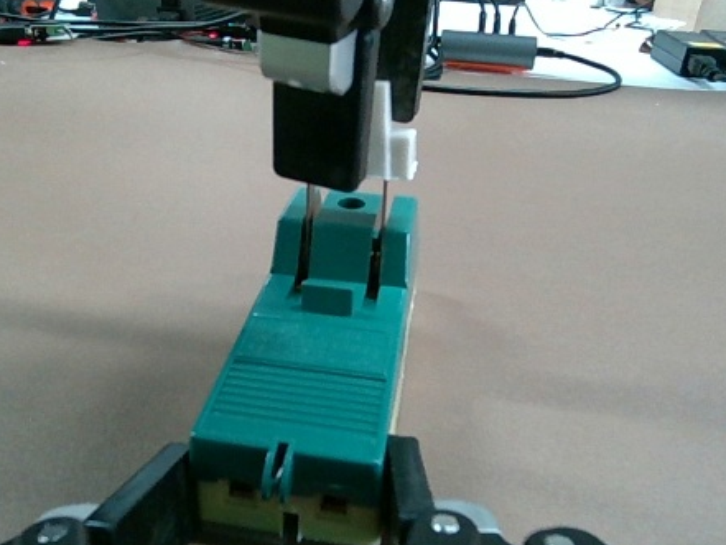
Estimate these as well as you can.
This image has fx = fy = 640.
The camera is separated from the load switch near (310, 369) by 158 millimetres.
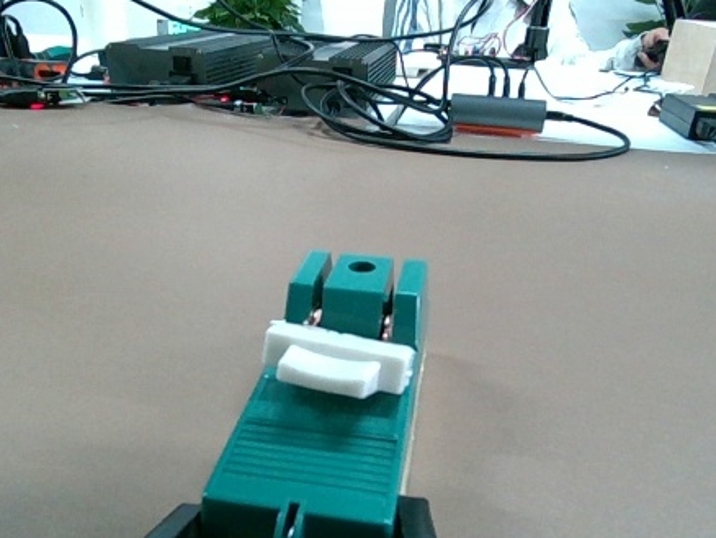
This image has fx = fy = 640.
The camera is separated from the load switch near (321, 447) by 150 millimetres.
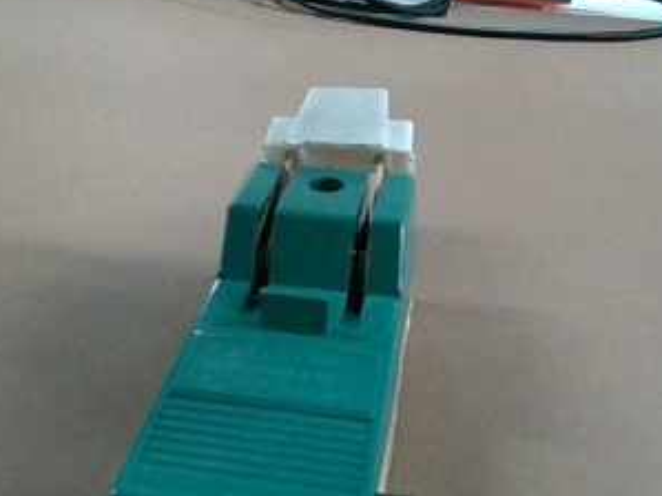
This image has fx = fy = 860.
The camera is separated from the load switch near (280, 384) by 162 millimetres.
